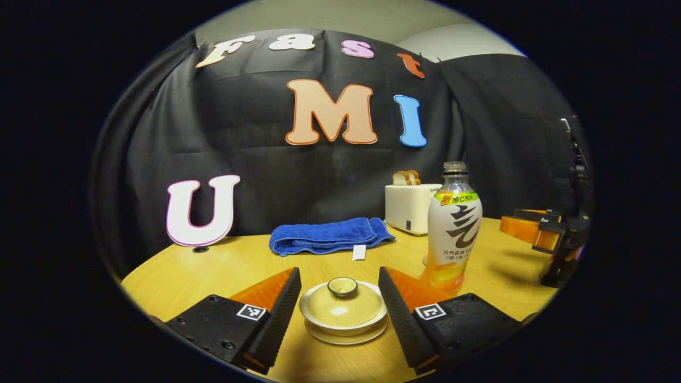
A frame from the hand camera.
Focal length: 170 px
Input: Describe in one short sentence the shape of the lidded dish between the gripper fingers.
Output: It is round, with a small round knob on top.
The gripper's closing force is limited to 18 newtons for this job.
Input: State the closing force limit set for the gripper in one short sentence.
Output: The closing force is limited to 18 newtons.
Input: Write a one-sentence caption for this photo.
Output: A gripper reaches toward a lidded dish on a wooden table, with colorful letters on a black curtain behind.
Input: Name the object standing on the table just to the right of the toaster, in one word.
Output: Bottle
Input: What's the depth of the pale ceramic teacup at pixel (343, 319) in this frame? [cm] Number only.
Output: 10.7
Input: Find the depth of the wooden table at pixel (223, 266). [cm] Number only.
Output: 31.3
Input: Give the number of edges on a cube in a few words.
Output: Twelve edges
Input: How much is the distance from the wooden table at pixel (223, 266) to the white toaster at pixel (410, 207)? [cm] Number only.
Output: 60.5
